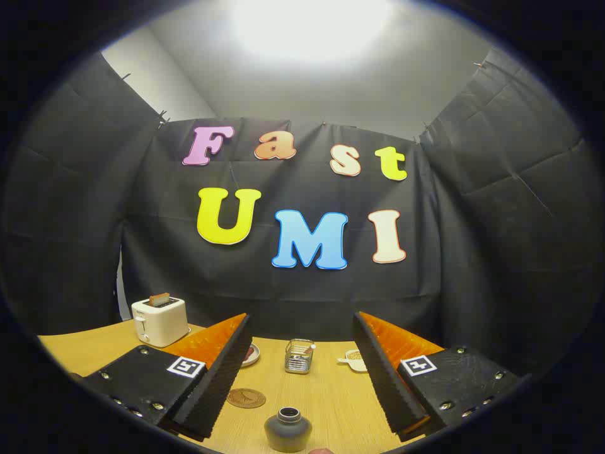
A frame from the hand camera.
Of the two, the small dish @ (253, 355) and the spot at (389, 108), the one nearest the camera is the small dish @ (253, 355).
The small dish @ (253, 355) and the white toaster @ (160, 320) are 33.1 cm apart.
The spot at (392, 119) is at a depth of 193.6 cm.
distance from the spot at (127, 217) to the spot at (429, 297) is roughly 173.9 cm
The real-world distance between the spot at (319, 176) and the spot at (464, 253) is approximately 77.9 cm.
The white toaster @ (160, 320) is at a depth of 48.7 cm.
From the look of it, the spot at (429, 297) is 74.4 cm from the camera.
